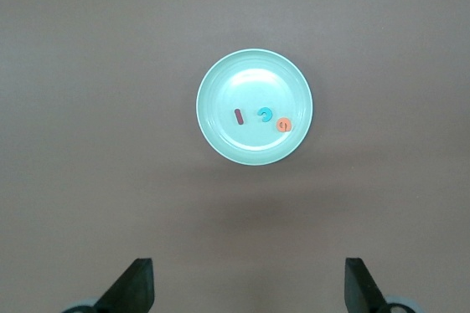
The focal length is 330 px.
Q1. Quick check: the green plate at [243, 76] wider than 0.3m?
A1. nope

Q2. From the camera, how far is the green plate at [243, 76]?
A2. That's 0.559m.

